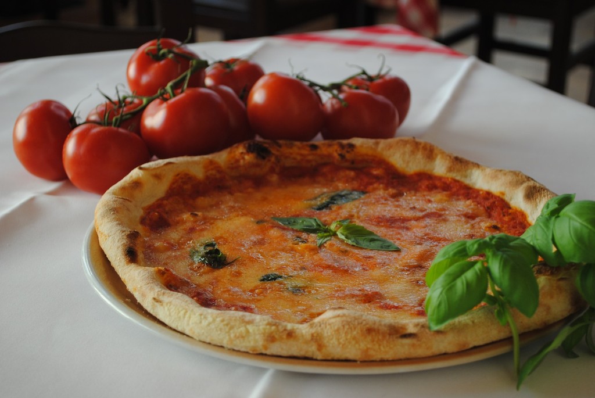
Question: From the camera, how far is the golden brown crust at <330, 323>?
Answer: Approx. 0.571 m

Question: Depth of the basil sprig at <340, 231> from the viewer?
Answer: Approx. 0.693 m

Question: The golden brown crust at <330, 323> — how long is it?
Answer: Approx. 0.274 m

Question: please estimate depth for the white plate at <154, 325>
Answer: Approx. 0.590 m

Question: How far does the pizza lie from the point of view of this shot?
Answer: Approx. 0.657 m

